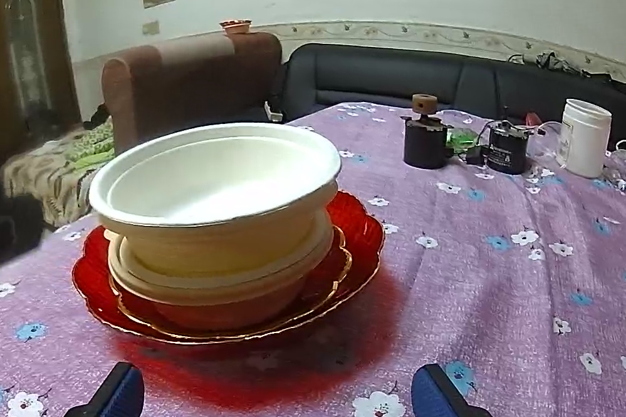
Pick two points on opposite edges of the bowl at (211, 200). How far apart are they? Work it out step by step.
True size ≈ 12.3 cm
Edge pixels: (99, 217), (336, 182)
Size in the image = √((336 - 99)² + (217 - 182)²) = 240 px
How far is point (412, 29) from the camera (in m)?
1.496
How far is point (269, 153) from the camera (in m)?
0.272
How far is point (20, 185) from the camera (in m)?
2.035
